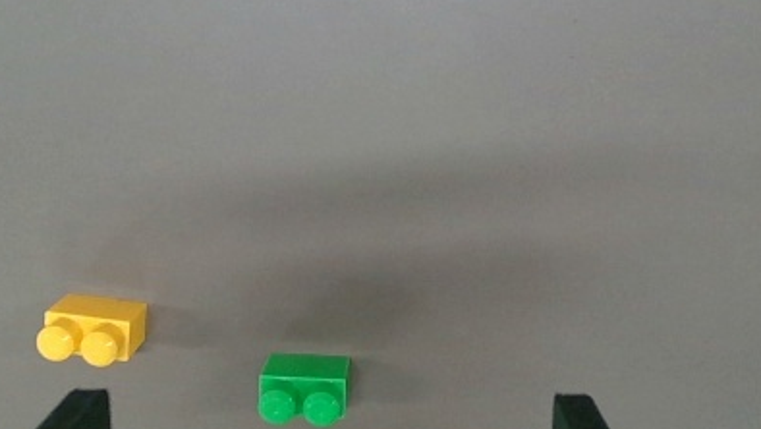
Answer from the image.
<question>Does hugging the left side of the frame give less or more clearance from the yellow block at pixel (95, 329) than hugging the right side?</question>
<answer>less</answer>
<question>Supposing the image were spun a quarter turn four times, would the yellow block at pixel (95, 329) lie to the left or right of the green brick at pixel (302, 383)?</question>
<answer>left</answer>
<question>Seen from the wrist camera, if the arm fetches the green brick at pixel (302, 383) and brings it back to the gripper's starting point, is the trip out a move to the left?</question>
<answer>yes</answer>
